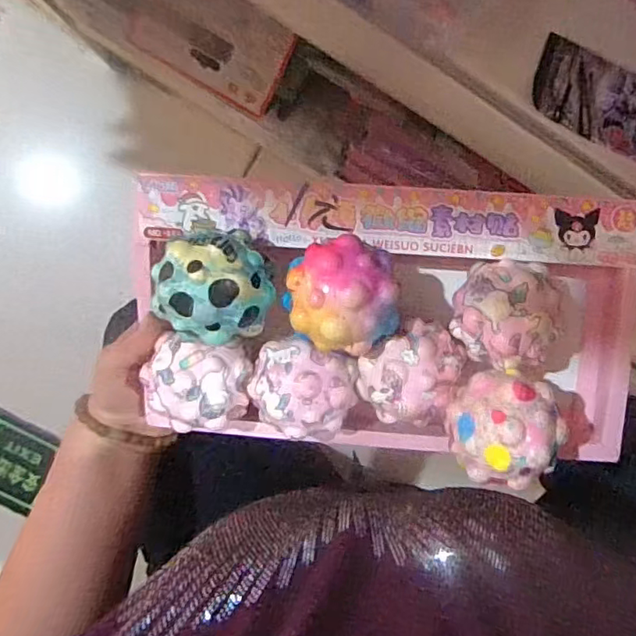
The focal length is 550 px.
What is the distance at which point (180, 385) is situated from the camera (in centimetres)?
33.4

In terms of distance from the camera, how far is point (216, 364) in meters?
0.339

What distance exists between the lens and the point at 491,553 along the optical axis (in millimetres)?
261

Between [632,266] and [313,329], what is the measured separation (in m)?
0.194

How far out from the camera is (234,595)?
27.4 centimetres

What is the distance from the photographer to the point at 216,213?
13.76 inches

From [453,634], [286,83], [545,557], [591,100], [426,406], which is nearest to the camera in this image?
[453,634]

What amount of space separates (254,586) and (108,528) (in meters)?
0.171

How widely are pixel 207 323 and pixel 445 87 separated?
9.69 inches

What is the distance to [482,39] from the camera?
1.231 ft

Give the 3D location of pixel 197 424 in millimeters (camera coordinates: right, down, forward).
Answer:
(-69, 63, 347)

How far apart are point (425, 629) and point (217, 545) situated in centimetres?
13.0

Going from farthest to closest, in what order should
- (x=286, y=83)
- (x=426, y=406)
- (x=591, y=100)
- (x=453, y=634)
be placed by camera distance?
(x=286, y=83), (x=591, y=100), (x=426, y=406), (x=453, y=634)

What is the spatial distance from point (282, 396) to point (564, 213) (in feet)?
0.650

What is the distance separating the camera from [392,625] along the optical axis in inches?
9.42

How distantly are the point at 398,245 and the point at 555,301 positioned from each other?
3.88 inches

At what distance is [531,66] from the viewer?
383 mm

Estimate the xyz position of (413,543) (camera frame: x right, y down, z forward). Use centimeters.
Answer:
(5.0, 11.6, 28.4)

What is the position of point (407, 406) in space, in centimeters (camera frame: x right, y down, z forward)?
(5.3, 5.1, 31.7)

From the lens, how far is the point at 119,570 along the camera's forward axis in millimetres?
417

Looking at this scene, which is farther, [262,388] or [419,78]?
[419,78]

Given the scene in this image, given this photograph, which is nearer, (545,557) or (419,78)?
(545,557)

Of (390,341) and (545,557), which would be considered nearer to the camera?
(545,557)
